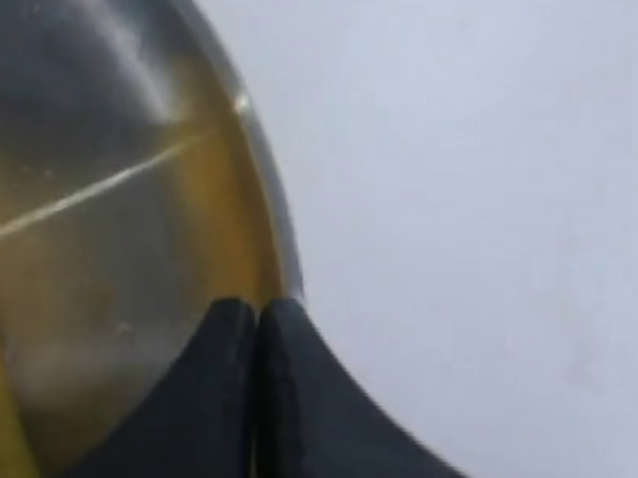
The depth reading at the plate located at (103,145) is 16.0 centimetres.
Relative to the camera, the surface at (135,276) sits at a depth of 15.5 centimetres.
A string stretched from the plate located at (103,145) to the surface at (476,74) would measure 8.0 centimetres.
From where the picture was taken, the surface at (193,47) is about 16.7 centimetres away.
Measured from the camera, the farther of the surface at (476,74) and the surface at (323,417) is the surface at (476,74).
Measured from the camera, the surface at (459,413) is 15.7 centimetres away.
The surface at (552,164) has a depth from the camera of 16.4 centimetres.
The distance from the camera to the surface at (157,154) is 16.0 centimetres.
